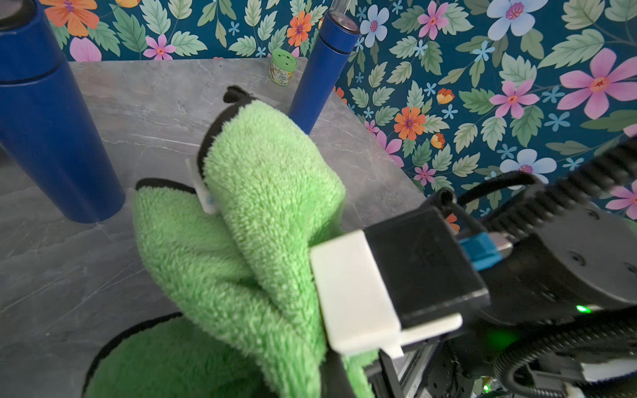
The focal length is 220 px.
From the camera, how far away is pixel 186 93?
1.411 ft

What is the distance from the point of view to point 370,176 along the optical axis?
537mm

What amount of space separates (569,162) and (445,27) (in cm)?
35.1

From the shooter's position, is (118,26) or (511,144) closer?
(118,26)

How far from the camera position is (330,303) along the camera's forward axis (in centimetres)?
6.8

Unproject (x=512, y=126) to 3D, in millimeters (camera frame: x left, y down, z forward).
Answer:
(-420, -141, 457)

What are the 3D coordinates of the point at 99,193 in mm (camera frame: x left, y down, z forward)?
(238, -7, 254)

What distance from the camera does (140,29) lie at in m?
0.42

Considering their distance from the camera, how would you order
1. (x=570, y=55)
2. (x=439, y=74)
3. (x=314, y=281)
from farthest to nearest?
1. (x=439, y=74)
2. (x=570, y=55)
3. (x=314, y=281)

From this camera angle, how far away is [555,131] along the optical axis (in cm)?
41.5

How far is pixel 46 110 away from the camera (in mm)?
177

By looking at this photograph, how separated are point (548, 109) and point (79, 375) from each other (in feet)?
2.50

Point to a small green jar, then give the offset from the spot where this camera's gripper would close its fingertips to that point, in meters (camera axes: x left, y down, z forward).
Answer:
(282, 67), offset (0.063, -0.359, 0.456)

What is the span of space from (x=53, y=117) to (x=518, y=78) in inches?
26.83

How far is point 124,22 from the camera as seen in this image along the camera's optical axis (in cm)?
40.3

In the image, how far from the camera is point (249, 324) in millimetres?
63

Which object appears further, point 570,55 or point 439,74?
point 439,74

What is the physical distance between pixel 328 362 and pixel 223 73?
58.2cm
